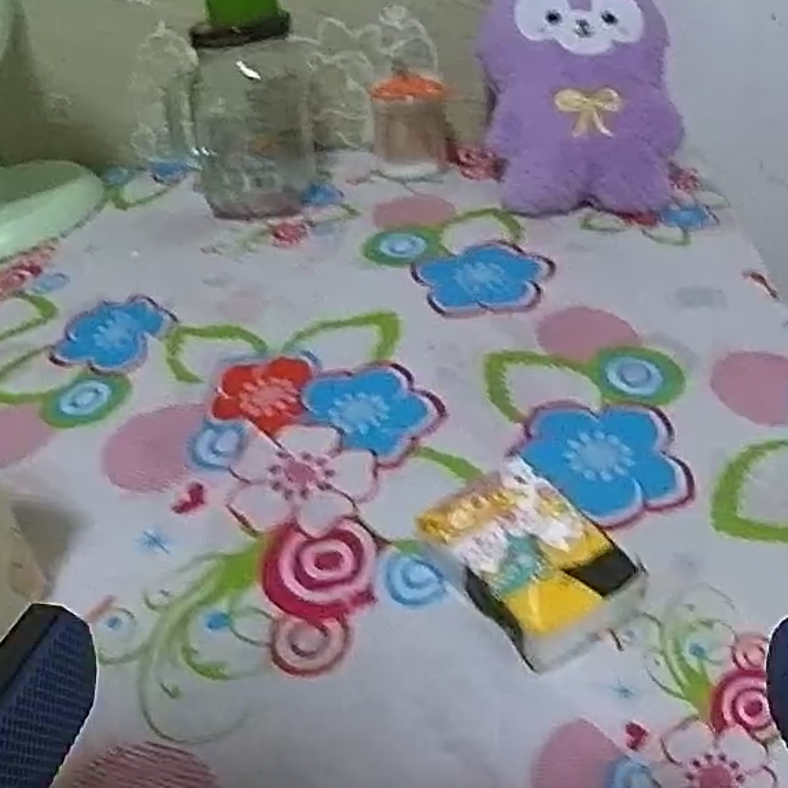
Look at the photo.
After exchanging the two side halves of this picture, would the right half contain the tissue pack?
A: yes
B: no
B
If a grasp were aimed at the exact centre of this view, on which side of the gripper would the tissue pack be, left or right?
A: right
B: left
A
